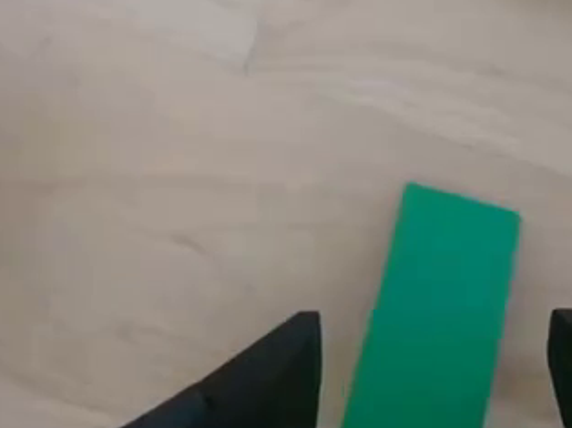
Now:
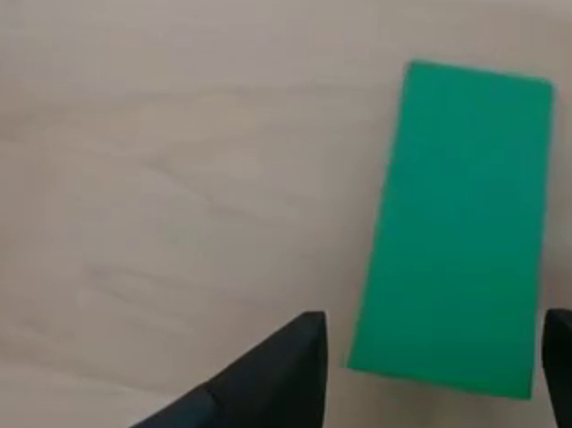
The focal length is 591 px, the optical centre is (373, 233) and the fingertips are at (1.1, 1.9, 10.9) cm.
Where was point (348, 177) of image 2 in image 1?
[344, 271]
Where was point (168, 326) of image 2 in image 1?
[174, 377]
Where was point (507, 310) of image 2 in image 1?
[465, 399]
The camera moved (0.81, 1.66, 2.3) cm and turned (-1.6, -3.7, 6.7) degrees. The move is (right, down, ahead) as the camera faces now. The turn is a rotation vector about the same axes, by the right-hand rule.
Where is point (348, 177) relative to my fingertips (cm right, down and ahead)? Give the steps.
Same point in image 1: (344, 271)
Lens distortion: small
Corrected for the turn = (344, 271) rotated by (1.6, 3.7, -6.7) degrees = (386, 255)
Parallax in y = 255 - 177 = 78 px
Pixels from centre = 255 - 233 = 22 px
Depth = (focal length * move down - pixels from centre * move ahead) / parallax = (591 * 1.66 - 22 * 2.3) / 78 = (981.06 - 50.6) / 78 = 930.46 / 78 = 11.9 cm
Right of the camera = (x - centre x) * depth / focal length = (348 - 373) * 11.9 / 591 = -0.5 cm
Down from the camera = (y - centre y) * depth / focal length = (177 - 233) * 11.9 / 591 = -1.1 cm
From the fingertips = (right, down, depth) - fingertips = (-0.5, -1.1, 11.9) - (1.1, 1.9, 10.9) = (-1.6, -3.0, 1.0) cm
Is that point where the fingertips would close? no
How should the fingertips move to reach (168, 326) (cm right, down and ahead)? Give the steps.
Same point in image 1: (174, 377)
Lens distortion: small
Corrected for the turn = (174, 377) rotated by (1.6, 3.7, -6.7) degrees = (233, 377)
Parallax in x = 233 - 168 = 65 px
Pixels from centre = 233 - 373 = -140 px
Depth = (focal length * move right - pixels from centre * move ahead) / parallax = (591 * 0.81 - (-140) * 2.3) / 65 = (478.71 - (-322)) / 65 = 800.71 / 65 = 12.3 cm
Right of the camera = (x - centre x) * depth / focal length = (168 - 373) * 12.3 / 591 = -4.3 cm
Down from the camera = (y - centre y) * depth / focal length = (326 - 233) * 12.3 / 591 = 1.9 cm
From the fingertips = (right, down, depth) - fingertips = (-4.3, 1.9, 12.3) - (1.1, 1.9, 10.9) = (-5.4, 0.0, 1.4) cm
Is that point where the fingertips would close? no
